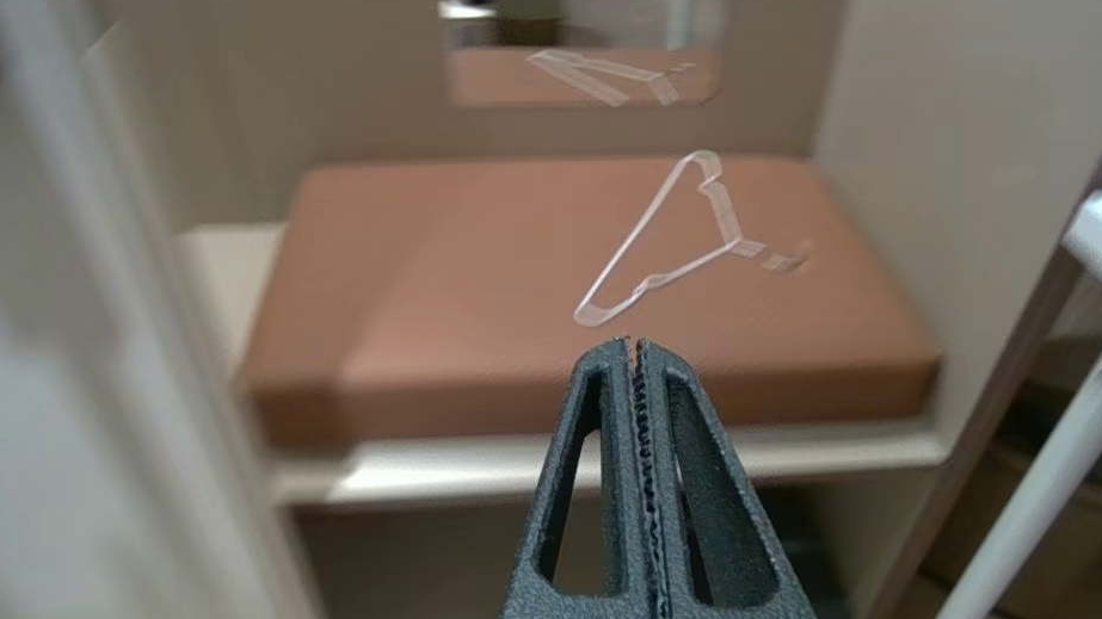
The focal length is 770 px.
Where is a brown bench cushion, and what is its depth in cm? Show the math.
Position in the image: (459, 284)
Edges: (255, 313), (892, 276)
Size in pixels = sqrt((892 - 255)^2 + (313 - 276)^2) = 638 px
Actual size: about 66.6 cm
Distance from the camera = focal length * actual size / size in pixels = 770 * 66.6 / 638 = 80.4 cm
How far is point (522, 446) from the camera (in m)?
0.765
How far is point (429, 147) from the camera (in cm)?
99.7
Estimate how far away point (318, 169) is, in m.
0.971
